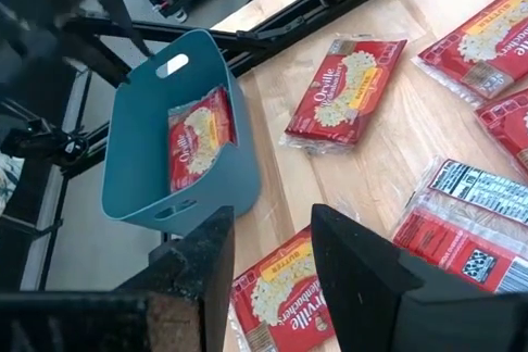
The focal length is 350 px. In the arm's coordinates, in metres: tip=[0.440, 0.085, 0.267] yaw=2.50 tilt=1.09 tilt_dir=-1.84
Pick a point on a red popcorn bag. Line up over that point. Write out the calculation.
Red popcorn bag: at (526, 27)
Going straight down, the gripper lands at: (432, 331)
Error right in the picture ≈ 0.168 m
Error up in the picture ≈ 0.271 m
Picture right, in the arm's axes = (cos(yaw), sin(yaw)) = (cos(2.50), sin(2.50)) = (-0.801, 0.598)
Picture up, in the arm's axes = (-sin(yaw), cos(yaw)) = (-0.598, -0.801)
Move = error right · picture right + error up · picture up = 0.168 · (-0.801, 0.598) + 0.271 · (-0.598, -0.801) = (-0.297, -0.117) m
New position = tip + move = (0.440, 0.085) + (-0.297, -0.117) = (0.143, -0.032) m
Length of the move = √((-0.297)² + (-0.117)²) = 0.319 m
Lined up before the move (within 0.02 m)? 0.319 ≥ 0.02, so no
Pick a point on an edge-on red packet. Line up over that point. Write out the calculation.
Edge-on red packet: at (340, 101)
Going straight down, the gripper lands at: (432, 331)
Error right in the picture ≈ -0.028 m
Error up in the picture ≈ 0.262 m
Picture right, in the arm's axes = (cos(yaw), sin(yaw)) = (cos(2.50), sin(2.50)) = (-0.801, 0.598)
Picture up, in the arm's axes = (-sin(yaw), cos(yaw)) = (-0.598, -0.801)
Move = error right · picture right + error up · picture up = -0.028 · (-0.801, 0.598) + 0.262 · (-0.598, -0.801) = (-0.134, -0.227) m
New position = tip + move = (0.440, 0.085) + (-0.134, -0.227) = (0.306, -0.142) m
Length of the move = √((-0.134)² + (-0.227)²) = 0.264 m
Lined up before the move (within 0.02 m)? 0.264 ≥ 0.02, so no
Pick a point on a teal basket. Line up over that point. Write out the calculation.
Teal basket: at (135, 173)
Going straight down, the gripper lands at: (432, 331)
Error right in the picture ≈ -0.315 m
Error up in the picture ≈ 0.225 m
Picture right, in the arm's axes = (cos(yaw), sin(yaw)) = (cos(2.50), sin(2.50)) = (-0.801, 0.598)
Picture up, in the arm's axes = (-sin(yaw), cos(yaw)) = (-0.598, -0.801)
Move = error right · picture right + error up · picture up = -0.315 · (-0.801, 0.598) + 0.225 · (-0.598, -0.801) = (0.118, -0.369) m
New position = tip + move = (0.440, 0.085) + (0.118, -0.369) = (0.558, -0.284) m
Length of the move = √(0.118² + (-0.369)²) = 0.387 m
Lined up before the move (within 0.02 m)? 0.387 ≥ 0.02, so no
